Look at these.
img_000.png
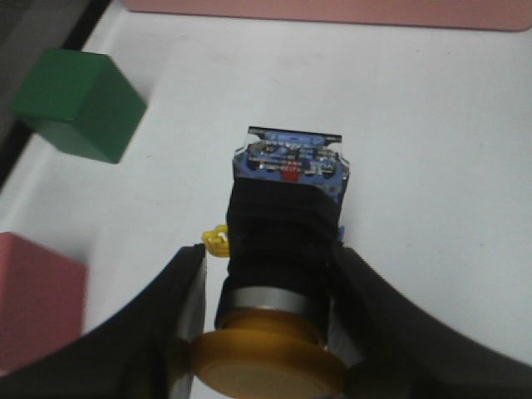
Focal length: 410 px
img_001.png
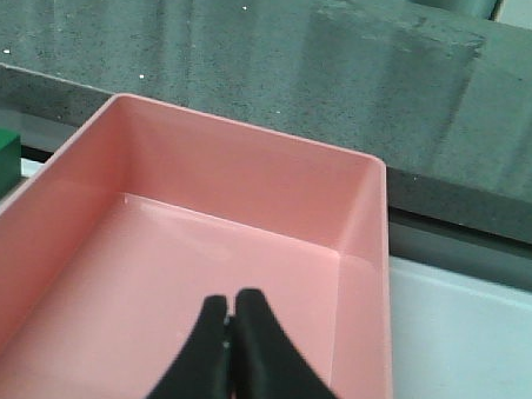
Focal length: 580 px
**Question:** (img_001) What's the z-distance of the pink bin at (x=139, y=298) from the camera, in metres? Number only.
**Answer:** 0.440

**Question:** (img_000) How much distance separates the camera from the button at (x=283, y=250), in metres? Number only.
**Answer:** 0.107

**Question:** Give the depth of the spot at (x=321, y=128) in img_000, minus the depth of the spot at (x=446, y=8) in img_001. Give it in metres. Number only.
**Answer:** -0.824

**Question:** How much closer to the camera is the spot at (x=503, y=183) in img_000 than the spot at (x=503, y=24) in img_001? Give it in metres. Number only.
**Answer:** 0.834

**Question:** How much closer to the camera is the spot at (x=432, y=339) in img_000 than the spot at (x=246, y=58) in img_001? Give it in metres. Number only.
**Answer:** 0.585

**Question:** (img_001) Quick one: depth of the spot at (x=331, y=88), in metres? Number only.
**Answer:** 0.631

